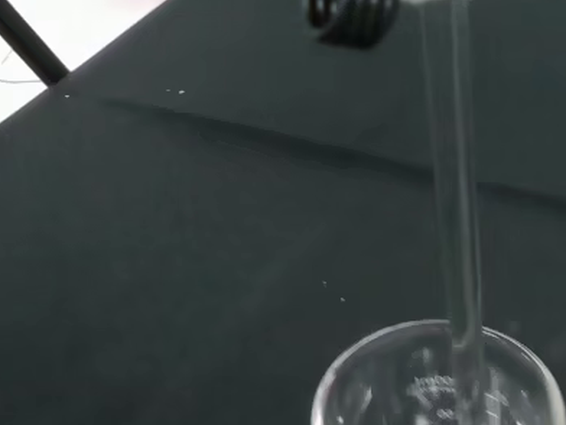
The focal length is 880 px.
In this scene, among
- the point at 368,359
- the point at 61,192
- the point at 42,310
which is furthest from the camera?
the point at 61,192

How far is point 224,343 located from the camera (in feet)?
1.314

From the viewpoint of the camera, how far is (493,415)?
0.892ft

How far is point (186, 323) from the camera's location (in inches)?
16.33

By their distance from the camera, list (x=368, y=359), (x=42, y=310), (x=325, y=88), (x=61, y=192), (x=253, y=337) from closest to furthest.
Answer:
1. (x=368, y=359)
2. (x=253, y=337)
3. (x=42, y=310)
4. (x=61, y=192)
5. (x=325, y=88)

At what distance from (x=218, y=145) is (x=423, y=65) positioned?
0.141 metres

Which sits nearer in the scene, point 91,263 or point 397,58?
point 91,263

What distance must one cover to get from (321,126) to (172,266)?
136mm

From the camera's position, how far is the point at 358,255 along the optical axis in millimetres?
433

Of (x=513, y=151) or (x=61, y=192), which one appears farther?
(x=61, y=192)

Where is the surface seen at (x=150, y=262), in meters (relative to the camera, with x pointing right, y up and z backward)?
(-0.068, -0.026, -0.453)

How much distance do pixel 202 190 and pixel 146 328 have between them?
0.345 feet

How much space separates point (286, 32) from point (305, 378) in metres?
0.311

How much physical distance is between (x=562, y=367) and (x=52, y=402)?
0.220 metres

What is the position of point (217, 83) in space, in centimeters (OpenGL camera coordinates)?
(-4.3, 8.4, -58.1)

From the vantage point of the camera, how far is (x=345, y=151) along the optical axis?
0.502 m

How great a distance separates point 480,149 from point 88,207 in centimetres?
21.9

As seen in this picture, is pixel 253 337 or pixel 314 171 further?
pixel 314 171

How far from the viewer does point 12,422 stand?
15.11 inches

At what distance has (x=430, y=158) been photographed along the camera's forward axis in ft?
1.590

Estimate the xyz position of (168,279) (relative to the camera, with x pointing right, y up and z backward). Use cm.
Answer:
(-5.7, -3.4, -44.0)

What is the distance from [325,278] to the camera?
0.424m

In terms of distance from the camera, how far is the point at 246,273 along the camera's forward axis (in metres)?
0.435
